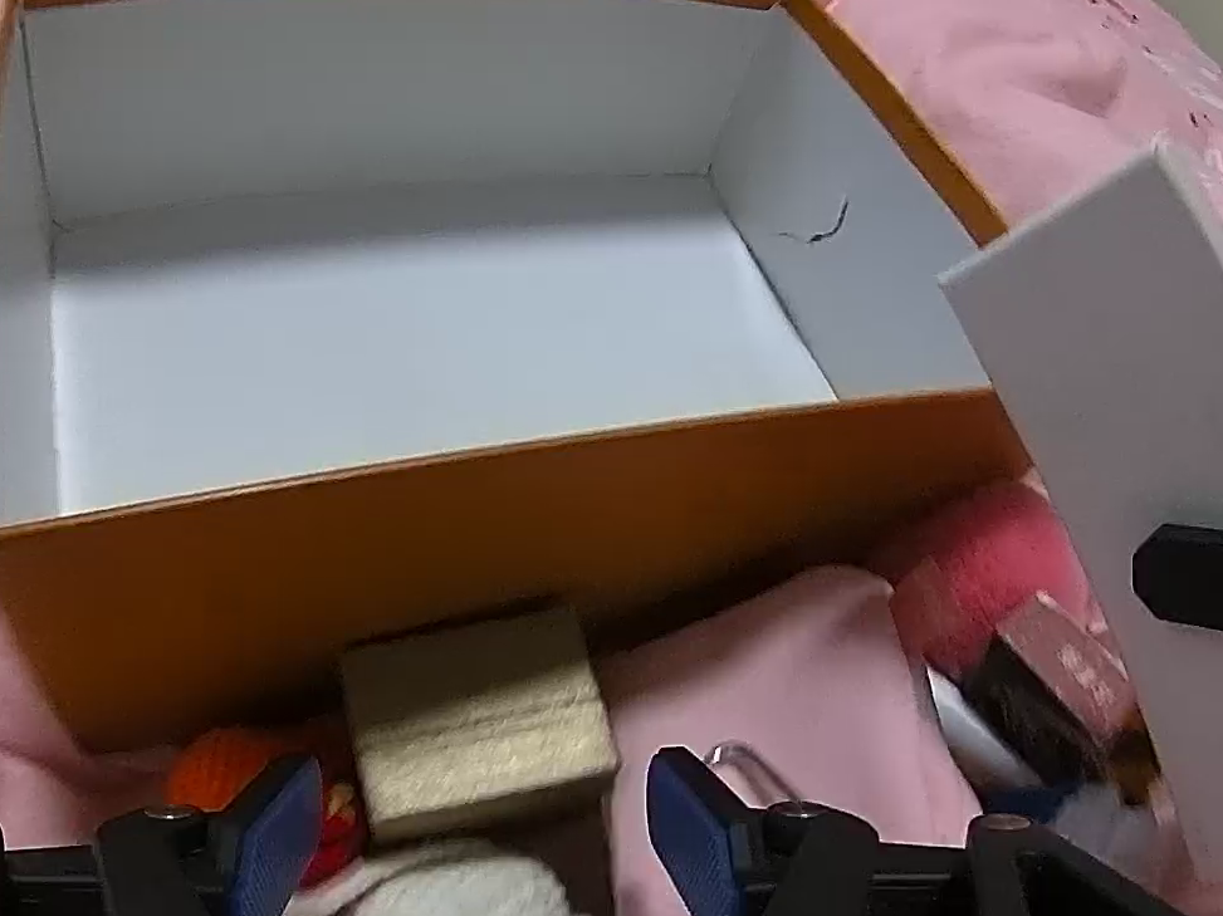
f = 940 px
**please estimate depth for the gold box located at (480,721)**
approximately 212 mm

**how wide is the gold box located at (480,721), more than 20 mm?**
yep

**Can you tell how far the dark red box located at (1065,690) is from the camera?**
approximately 214 mm

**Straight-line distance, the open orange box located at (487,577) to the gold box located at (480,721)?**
approximately 34 mm

